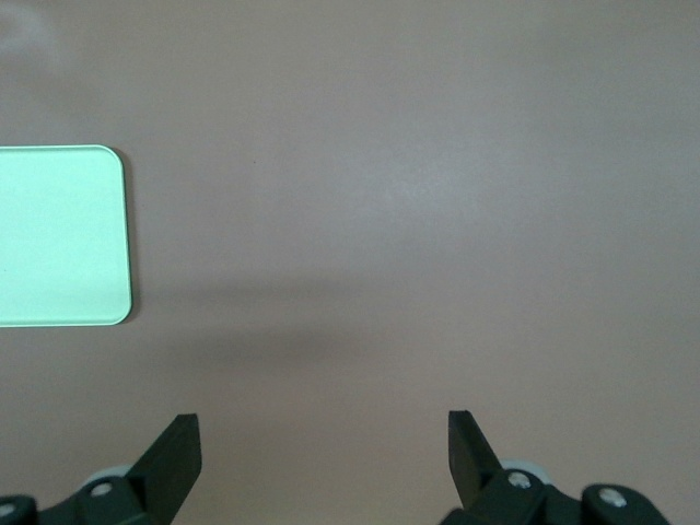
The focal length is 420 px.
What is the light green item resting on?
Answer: A plain greyish-brown surface
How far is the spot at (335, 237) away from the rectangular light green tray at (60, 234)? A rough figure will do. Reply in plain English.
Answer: Looks like 410 millimeters.
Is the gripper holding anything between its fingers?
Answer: No, there is nothing between the gripper's fingers.
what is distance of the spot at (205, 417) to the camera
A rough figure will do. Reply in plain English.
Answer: That's 657 millimeters.
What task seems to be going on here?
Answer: Unclear; perhaps approaching a tray
